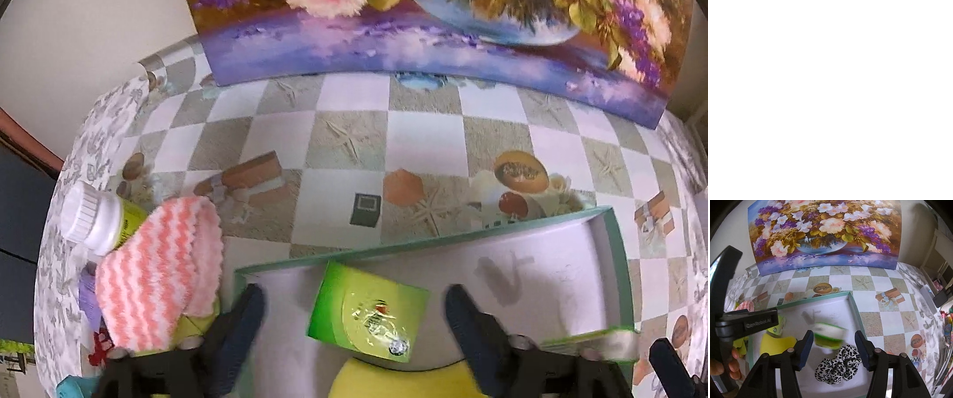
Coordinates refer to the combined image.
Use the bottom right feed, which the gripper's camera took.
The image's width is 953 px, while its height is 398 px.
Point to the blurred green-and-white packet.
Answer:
[829, 334]

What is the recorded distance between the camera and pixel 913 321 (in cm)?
19.1

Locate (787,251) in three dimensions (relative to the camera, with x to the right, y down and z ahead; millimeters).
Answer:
(-162, -199, 264)

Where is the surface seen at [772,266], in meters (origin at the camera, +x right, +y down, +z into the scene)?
(-0.254, -0.171, 0.301)

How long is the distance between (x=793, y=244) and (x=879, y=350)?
1.169 ft

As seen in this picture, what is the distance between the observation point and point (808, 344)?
0.287 ft

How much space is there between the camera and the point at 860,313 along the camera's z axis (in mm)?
217

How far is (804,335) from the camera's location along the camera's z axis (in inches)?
7.82

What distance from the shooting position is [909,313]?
0.667 ft

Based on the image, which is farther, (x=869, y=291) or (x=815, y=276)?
(x=815, y=276)

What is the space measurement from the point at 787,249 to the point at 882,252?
33.0cm

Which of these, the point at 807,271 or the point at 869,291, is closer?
the point at 869,291

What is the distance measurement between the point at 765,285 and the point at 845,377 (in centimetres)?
39.9

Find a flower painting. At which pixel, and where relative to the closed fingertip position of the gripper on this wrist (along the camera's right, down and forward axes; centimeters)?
[825,233], offset (-2.5, -26.5, 9.5)

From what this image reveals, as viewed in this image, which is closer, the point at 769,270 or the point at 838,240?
the point at 838,240

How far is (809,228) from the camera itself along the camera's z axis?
0.691 feet

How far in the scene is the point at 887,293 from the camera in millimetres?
237

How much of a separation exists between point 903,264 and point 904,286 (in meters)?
0.17

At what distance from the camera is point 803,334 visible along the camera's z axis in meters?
0.20
